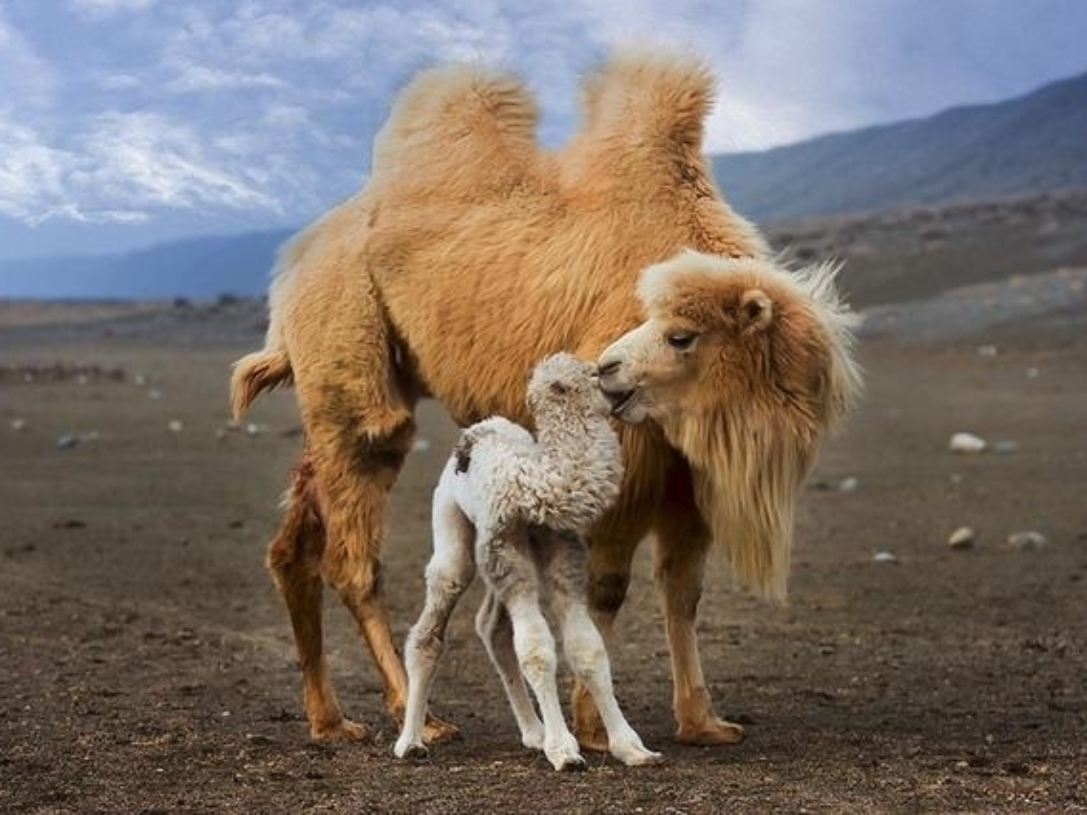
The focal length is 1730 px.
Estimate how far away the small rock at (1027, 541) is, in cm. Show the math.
Edge pixels: (1006, 540), (1047, 540)
Actual size ≈ 31.4 cm
Size in the image = 1047 - 1006 = 41 px
Distance = focal length · actual size / size in the image = 1730 · 31.4 / 41 = 1324.9 cm
